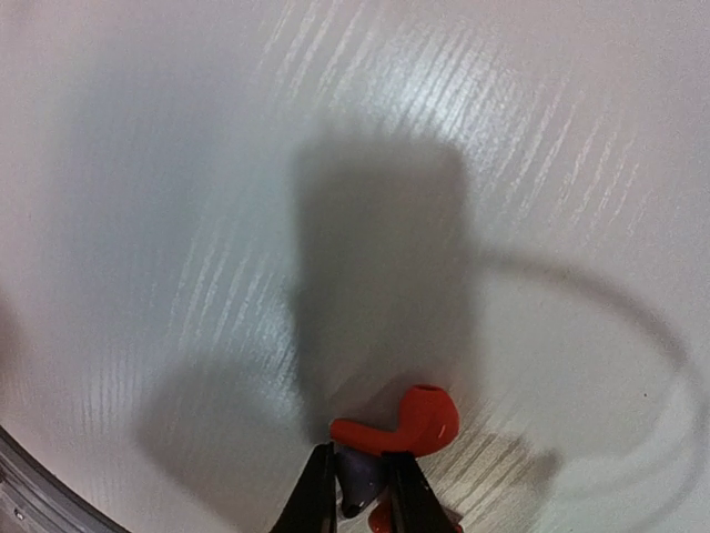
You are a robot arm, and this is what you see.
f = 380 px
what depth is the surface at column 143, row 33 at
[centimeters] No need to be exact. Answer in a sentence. Measured from the camera, the surface at column 143, row 33 is 8cm away.
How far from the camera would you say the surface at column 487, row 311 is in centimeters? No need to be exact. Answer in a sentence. The surface at column 487, row 311 lies at roughly 8cm from the camera.
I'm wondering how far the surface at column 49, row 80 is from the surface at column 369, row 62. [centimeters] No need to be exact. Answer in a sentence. The surface at column 369, row 62 and the surface at column 49, row 80 are 10cm apart.
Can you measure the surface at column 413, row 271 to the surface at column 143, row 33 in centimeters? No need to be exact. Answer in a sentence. The real-world distance between the surface at column 413, row 271 and the surface at column 143, row 33 is approximately 9cm.
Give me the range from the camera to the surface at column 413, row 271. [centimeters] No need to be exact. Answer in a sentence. By my estimate, the surface at column 413, row 271 is 8cm from the camera.
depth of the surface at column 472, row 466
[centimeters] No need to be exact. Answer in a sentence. Relative to the camera, the surface at column 472, row 466 sits at a depth of 9cm.
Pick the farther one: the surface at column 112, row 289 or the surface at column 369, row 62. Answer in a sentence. Checking the surface at column 112, row 289 against the surface at column 369, row 62, the farther from the camera turns out to be the surface at column 112, row 289.
